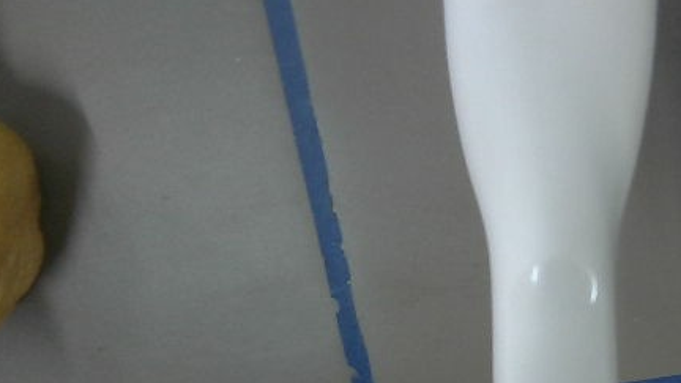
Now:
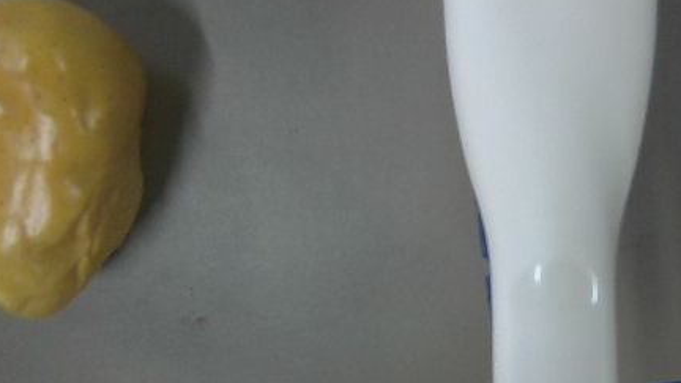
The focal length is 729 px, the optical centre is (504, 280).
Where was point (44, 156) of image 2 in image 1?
out of view
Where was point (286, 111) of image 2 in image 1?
[158, 181]
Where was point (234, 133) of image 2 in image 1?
[117, 199]
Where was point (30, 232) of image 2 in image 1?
out of view
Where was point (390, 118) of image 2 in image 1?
[244, 186]
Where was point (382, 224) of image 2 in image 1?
[245, 270]
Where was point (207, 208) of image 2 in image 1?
[100, 260]
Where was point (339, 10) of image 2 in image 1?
[194, 101]
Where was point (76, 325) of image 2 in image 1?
[0, 355]
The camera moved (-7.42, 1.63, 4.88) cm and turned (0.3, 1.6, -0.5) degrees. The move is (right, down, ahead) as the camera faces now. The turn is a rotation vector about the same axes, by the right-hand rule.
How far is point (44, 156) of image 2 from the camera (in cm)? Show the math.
Match in image 1: out of view, so can't triangulate
Estimated depth ≈ 19.3 cm
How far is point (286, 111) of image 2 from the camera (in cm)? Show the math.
Match in image 1: (158, 181)
Lens distortion: small
Corrected for the turn = (158, 181) rotated by (-0.3, -1.6, 0.5) degrees = (134, 180)
Parallax in x = 134 - 286 = -152 px
Pixels from centre = 134 - 504 = -370 px
Depth = (focal length × move right - pixels from centre × move ahead) / parallax = (729 × (-7.42) - (-370) × 4.88) / (-152) = (-5409.18 - (-1805.6)) / (-152) = -3603.58 / (-152) = 23.7 cm
